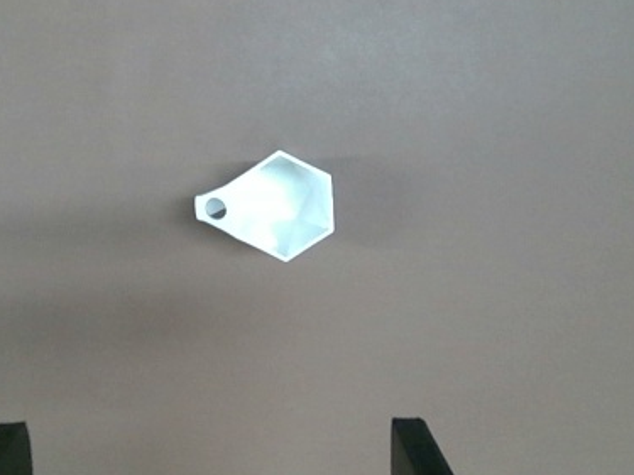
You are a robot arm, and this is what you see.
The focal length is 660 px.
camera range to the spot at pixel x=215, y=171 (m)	0.59
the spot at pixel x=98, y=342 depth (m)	0.62
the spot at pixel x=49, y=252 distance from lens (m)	0.60
